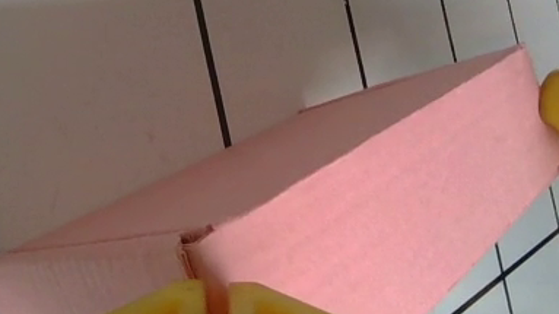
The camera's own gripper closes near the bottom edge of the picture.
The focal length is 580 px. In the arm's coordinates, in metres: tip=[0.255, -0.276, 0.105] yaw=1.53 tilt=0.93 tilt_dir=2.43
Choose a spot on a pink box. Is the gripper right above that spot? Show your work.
Pink box: at (359, 208)
Where the gripper would land: (80, 290)
Error right in the picture ≈ 0.037 m
Error up in the picture ≈ 0.019 m
Picture right, in the arm's axes = (cos(yaw), sin(yaw)) = (cos(1.53), sin(1.53)) = (0.041, 0.999)
Picture up, in the arm's axes = (-sin(yaw), cos(yaw)) = (-0.999, 0.041)
Move = error right × picture right + error up × picture up = 0.037 × (0.041, 0.999) + 0.019 × (-0.999, 0.041) = (-0.017, 0.038) m
Target = tip + move = (0.255, -0.276) + (-0.017, 0.038) = (0.238, -0.238) m
Distance to move = √((-0.017)² + 0.038²) = 0.042 m
Lined up (within 0.02 m)? 0.042 ≥ 0.02, so no
